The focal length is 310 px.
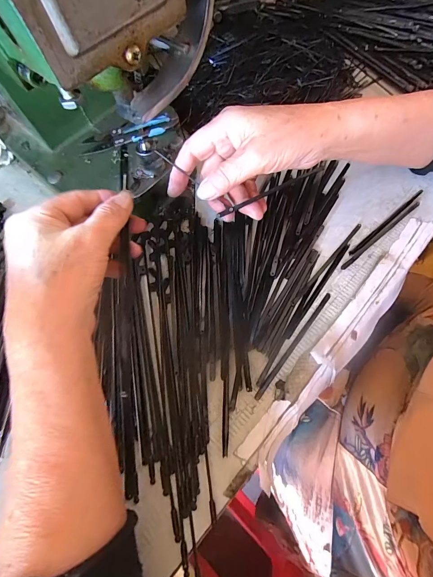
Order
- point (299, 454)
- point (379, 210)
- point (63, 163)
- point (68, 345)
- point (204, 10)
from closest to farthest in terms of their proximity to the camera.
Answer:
point (68, 345) → point (204, 10) → point (379, 210) → point (63, 163) → point (299, 454)

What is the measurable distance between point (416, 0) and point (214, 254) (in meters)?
0.406

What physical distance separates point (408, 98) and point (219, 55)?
0.755 ft

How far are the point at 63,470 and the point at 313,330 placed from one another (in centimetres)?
18.2

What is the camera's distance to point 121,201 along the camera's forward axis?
22.8cm

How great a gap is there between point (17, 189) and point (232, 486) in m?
0.346

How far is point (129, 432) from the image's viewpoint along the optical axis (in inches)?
9.24

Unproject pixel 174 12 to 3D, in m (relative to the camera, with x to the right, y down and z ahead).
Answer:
(-0.024, -0.159, 0.166)

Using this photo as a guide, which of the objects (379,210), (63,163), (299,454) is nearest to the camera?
(379,210)

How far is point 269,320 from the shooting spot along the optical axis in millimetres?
252

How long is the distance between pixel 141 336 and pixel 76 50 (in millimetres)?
196

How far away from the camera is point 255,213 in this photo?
0.256 m

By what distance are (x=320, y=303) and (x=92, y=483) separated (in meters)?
0.190

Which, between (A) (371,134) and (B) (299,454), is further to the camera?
(B) (299,454)

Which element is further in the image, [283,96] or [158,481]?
[283,96]

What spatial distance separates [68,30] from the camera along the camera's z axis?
0.447 ft

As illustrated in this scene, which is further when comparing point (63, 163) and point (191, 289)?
point (63, 163)

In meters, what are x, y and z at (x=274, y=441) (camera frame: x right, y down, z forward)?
(0.040, 0.102, 0.221)

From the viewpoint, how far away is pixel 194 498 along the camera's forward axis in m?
0.217

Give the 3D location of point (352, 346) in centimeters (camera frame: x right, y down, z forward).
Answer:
(10.5, 4.3, 23.9)

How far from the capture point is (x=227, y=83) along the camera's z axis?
33.3cm

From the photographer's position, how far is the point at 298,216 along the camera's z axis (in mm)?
279

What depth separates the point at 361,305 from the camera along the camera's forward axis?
0.804 ft
